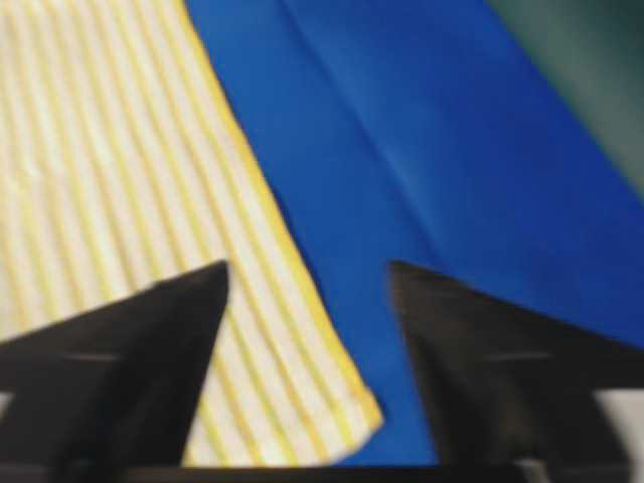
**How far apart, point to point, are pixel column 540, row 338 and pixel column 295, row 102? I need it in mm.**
321 millimeters

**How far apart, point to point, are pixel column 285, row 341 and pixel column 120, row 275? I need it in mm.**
93 millimeters

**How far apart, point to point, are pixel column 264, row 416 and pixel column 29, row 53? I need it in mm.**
285 millimeters

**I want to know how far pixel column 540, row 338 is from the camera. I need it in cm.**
9.5 centimeters

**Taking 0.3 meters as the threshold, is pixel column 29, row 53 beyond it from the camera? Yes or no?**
yes

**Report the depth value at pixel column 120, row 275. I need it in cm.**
33.5 centimeters

